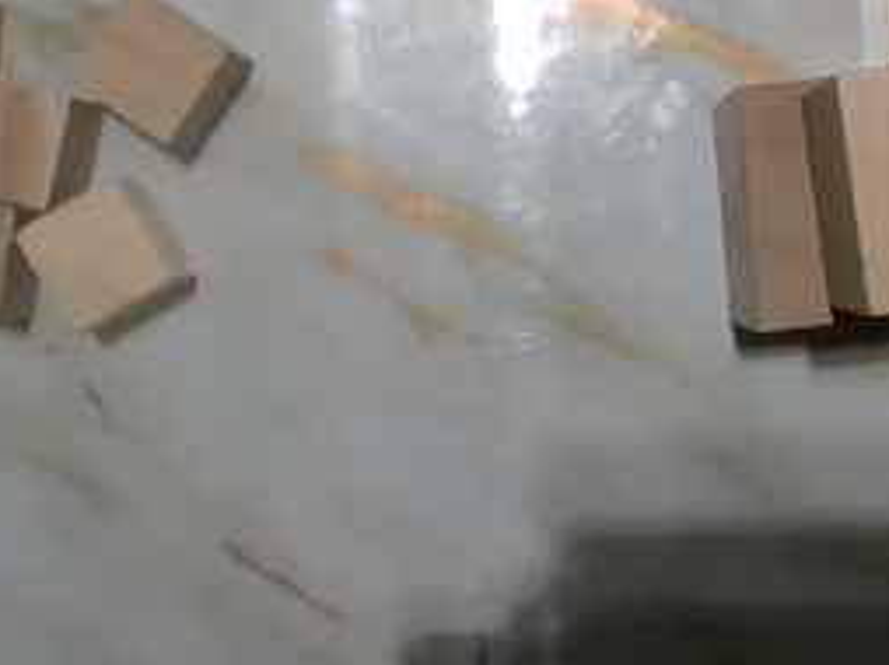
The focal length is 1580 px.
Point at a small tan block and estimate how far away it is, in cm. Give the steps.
Location: (159, 68)
Opposite edges: (101, 32), (221, 112)
Span in pixels = sqrt((221 - 101)^2 + (112 - 32)^2) = 144 px
Physical span: about 3.5 cm
Depth = focal length * physical span / span in pixels = 1580 * 3.5 / 144 = 38.4 cm
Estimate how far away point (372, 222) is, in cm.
42.7
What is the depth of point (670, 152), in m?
0.43
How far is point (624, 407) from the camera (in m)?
0.43
